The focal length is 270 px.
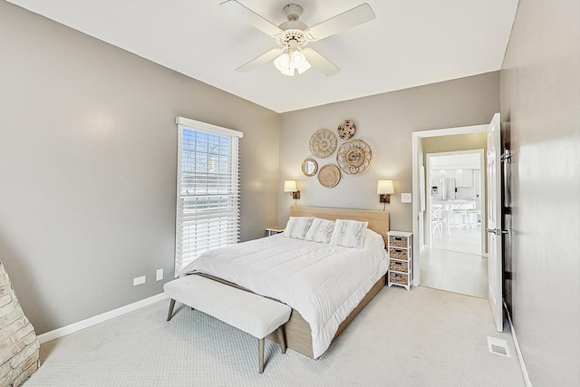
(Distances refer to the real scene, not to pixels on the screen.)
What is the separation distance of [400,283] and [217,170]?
9.74 ft

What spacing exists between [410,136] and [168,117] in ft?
10.6

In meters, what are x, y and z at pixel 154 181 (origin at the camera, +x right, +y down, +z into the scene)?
(-1.57, -0.14, 3.11)

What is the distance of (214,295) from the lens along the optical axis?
2.35m

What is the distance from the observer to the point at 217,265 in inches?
110

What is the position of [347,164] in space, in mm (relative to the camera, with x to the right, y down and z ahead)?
(923, -465, 4305)

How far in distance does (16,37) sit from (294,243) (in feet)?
10.8

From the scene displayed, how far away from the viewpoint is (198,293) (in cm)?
241

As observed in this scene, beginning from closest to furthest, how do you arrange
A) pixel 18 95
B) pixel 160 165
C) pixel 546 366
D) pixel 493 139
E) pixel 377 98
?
1. pixel 546 366
2. pixel 18 95
3. pixel 493 139
4. pixel 160 165
5. pixel 377 98

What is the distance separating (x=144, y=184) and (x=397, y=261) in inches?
130

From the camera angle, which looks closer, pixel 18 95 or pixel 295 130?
pixel 18 95

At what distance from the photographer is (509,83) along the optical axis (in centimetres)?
252

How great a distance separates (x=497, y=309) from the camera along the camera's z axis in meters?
2.50

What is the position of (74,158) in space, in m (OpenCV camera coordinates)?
(-2.00, -0.33, 2.50)

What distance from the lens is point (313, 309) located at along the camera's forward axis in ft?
6.80

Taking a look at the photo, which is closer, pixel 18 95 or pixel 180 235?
pixel 18 95

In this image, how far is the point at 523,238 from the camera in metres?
1.98

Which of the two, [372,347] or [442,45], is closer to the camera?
[372,347]

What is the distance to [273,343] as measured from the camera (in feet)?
7.63

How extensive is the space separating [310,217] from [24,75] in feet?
11.1

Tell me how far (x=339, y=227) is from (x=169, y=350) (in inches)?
92.3

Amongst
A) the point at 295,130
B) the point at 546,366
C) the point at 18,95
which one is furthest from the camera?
the point at 295,130

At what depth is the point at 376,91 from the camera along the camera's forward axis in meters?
3.94
